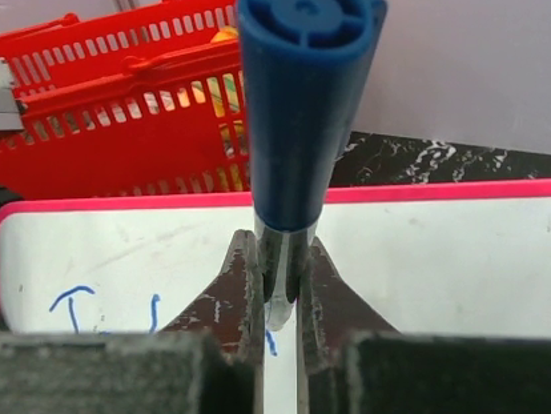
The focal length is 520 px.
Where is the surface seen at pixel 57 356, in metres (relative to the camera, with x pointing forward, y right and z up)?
(0.034, -0.014, -0.010)

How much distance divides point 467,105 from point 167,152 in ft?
1.264

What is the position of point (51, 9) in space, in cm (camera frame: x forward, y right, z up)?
(79.9, -34.7, 30.5)

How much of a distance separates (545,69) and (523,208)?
480 mm

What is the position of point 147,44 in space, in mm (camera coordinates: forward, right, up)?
(743, -184, 233)

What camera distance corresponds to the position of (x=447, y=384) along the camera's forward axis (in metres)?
0.032

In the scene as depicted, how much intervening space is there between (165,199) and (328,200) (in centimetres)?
7.8

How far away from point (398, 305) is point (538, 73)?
50.2 centimetres

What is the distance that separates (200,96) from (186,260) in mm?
295

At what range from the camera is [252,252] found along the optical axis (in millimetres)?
129

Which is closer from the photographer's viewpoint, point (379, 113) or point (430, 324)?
point (430, 324)

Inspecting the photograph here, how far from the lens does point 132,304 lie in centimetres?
24.9

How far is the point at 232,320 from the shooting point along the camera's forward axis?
8.8 centimetres

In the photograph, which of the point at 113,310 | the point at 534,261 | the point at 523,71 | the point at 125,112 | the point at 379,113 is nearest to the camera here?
the point at 534,261

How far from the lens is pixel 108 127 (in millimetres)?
507

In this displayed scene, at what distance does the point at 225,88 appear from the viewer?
496 millimetres

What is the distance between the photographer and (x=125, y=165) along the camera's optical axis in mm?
539

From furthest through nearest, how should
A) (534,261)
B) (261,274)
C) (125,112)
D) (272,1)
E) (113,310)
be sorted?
(125,112) > (113,310) > (534,261) > (261,274) > (272,1)

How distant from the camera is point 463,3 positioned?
58.4cm

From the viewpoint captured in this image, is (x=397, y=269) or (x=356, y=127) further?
(x=356, y=127)

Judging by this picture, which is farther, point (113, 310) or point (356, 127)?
point (356, 127)

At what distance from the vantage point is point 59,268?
267mm

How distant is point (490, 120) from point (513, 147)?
0.149 ft
